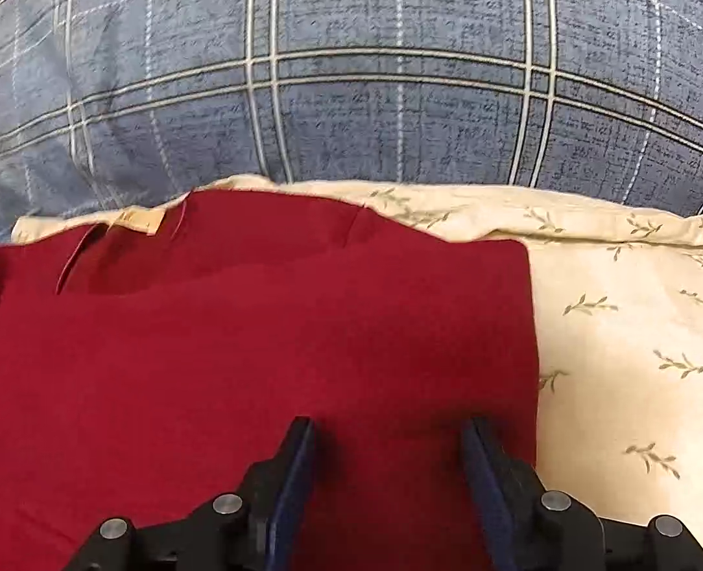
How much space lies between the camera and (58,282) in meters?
0.19

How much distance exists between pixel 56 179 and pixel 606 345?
0.36 metres

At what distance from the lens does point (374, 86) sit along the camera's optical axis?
19.7cm

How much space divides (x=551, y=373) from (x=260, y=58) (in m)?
0.21

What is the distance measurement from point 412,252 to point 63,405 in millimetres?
165

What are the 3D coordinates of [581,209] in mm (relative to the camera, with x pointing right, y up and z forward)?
(137, 48, 208)

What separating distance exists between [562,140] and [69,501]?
0.970 feet

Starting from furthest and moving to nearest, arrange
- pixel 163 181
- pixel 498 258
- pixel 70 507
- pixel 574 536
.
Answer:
1. pixel 163 181
2. pixel 498 258
3. pixel 70 507
4. pixel 574 536

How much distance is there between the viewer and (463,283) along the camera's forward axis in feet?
0.49

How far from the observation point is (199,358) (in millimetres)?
140

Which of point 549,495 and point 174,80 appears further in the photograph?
point 174,80

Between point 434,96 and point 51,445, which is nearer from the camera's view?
point 51,445

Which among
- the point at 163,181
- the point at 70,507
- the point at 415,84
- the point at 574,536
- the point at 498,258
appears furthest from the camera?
the point at 163,181

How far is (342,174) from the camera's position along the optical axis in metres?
0.23

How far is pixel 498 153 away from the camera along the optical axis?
0.21 meters

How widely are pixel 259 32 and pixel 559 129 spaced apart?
0.572ft

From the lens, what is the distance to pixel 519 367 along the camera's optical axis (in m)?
0.13

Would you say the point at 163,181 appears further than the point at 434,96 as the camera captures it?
Yes

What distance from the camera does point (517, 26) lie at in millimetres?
165

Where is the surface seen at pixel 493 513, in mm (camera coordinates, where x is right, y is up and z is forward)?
(31, -51, 74)

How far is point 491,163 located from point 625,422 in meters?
0.16

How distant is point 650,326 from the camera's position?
0.15 m

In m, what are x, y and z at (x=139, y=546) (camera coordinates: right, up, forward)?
(-0.046, -0.053, 0.061)
